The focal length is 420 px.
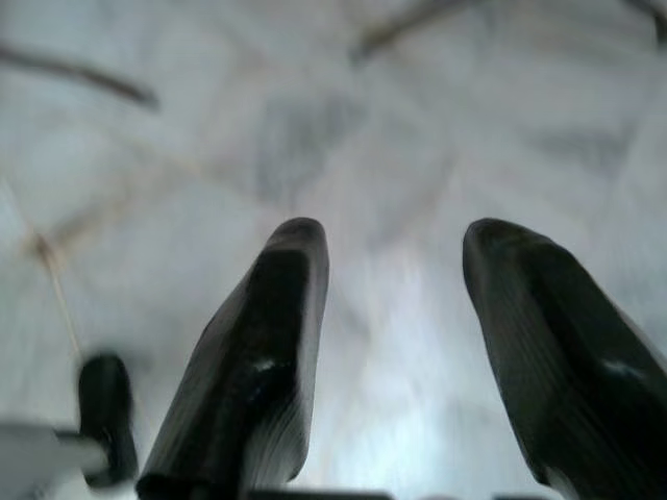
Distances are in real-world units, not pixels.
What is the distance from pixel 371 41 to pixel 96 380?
0.777 meters

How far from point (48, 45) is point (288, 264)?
102.6 centimetres

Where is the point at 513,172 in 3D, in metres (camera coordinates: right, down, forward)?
(0.344, -0.144, 0.813)

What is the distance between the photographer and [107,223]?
0.707m

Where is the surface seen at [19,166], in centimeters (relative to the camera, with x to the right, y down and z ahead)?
(-56.1, -14.5, 74.8)

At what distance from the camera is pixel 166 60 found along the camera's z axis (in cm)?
82.9

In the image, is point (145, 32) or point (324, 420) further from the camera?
point (145, 32)

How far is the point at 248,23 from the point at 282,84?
159 millimetres

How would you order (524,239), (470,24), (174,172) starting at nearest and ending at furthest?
(524,239)
(174,172)
(470,24)

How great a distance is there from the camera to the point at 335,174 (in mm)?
761

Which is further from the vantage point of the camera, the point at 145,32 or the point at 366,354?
the point at 145,32

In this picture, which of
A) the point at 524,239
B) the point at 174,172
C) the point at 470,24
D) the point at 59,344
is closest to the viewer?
the point at 524,239

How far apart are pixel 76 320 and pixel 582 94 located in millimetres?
1016

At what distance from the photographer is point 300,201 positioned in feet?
2.408

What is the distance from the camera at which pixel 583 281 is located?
6.6 cm

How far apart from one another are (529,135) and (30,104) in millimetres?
966

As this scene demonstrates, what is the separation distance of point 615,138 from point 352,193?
0.548 metres

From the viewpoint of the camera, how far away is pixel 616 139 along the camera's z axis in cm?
84.0

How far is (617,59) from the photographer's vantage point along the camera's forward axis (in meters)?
0.874

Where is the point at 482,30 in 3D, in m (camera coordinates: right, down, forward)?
(0.304, -0.448, 0.870)

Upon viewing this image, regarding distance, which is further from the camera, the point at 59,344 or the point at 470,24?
the point at 470,24

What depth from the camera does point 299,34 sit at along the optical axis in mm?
848

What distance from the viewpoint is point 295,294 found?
64mm
